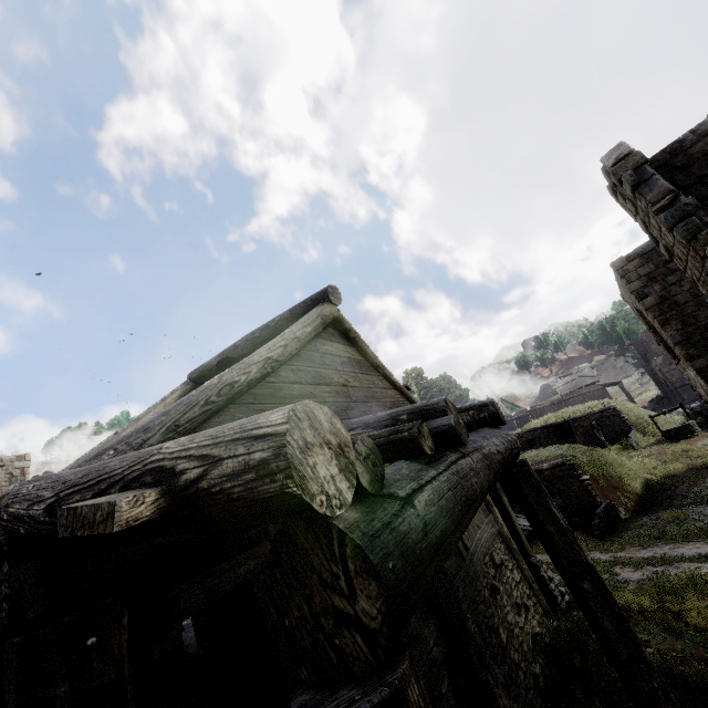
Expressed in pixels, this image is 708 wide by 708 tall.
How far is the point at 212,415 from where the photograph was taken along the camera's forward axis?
3893 mm

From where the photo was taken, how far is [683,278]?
13672 millimetres

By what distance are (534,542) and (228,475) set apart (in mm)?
17865

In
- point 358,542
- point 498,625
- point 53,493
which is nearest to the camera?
point 358,542

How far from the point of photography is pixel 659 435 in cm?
2636

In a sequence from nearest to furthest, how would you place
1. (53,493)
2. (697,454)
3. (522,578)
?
1. (53,493)
2. (522,578)
3. (697,454)

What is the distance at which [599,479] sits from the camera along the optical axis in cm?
1750

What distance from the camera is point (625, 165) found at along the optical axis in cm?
774

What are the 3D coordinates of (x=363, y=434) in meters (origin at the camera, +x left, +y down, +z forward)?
(-0.08, 0.68, 3.01)

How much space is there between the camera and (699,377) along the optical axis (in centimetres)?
1315

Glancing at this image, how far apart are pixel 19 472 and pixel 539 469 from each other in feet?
89.9

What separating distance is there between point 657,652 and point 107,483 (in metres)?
10.2

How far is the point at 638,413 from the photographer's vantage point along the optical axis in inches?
1149

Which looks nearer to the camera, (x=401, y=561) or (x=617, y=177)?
(x=401, y=561)

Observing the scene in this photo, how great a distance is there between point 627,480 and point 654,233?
1533 cm

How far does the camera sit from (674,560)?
33.6 ft

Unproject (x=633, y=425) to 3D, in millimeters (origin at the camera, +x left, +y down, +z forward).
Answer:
(-21786, 5565, 27609)

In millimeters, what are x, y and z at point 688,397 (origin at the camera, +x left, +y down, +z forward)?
(-34917, 4559, 36938)

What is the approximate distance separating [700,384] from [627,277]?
5125 millimetres

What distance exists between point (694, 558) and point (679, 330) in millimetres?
8049

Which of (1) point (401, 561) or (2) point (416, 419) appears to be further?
(2) point (416, 419)

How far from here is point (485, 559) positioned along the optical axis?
765 cm

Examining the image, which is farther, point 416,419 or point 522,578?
point 522,578
